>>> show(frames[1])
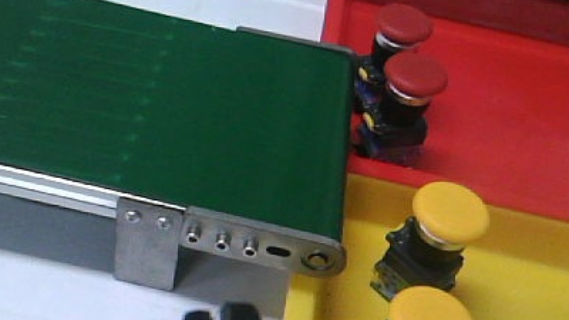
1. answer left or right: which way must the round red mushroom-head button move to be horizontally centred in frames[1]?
left
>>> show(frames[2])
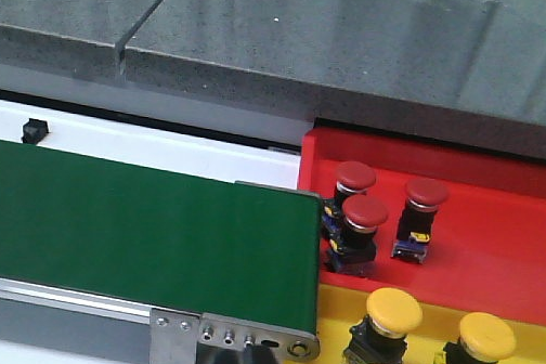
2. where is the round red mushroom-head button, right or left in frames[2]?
right
